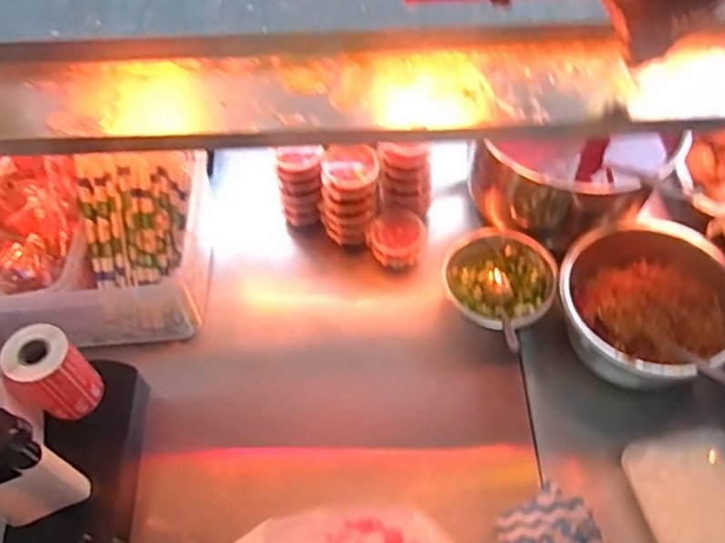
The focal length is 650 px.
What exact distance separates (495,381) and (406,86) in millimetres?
365

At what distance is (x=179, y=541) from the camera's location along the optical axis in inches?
25.51

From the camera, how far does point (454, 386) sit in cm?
78.9

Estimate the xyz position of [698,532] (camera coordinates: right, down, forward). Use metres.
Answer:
(0.310, 0.242, 0.583)

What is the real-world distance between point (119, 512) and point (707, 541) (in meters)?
0.564

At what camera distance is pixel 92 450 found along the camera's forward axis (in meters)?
0.667

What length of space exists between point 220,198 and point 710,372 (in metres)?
0.838

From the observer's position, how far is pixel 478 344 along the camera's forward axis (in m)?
0.770

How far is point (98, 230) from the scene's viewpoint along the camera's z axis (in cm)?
73.3

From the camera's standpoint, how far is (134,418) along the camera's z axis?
69.2 centimetres

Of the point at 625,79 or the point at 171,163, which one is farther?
the point at 171,163

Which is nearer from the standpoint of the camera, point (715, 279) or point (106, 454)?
point (106, 454)

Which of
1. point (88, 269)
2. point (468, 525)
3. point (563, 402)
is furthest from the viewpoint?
point (563, 402)

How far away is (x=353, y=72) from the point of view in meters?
0.576

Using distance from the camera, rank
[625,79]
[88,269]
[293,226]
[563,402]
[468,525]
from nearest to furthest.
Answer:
[625,79]
[468,525]
[88,269]
[563,402]
[293,226]

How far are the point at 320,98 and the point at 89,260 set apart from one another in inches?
13.41

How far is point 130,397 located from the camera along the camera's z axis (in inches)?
27.58

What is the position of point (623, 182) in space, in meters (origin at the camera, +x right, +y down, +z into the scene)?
(0.291, -0.098, 0.730)

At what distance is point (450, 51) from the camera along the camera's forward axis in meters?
0.588

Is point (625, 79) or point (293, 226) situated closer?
point (625, 79)

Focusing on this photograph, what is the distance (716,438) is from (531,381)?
0.704 ft

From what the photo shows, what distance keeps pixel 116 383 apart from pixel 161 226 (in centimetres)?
18.1

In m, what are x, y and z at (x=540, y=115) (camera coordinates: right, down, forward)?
(0.139, -0.121, 0.518)
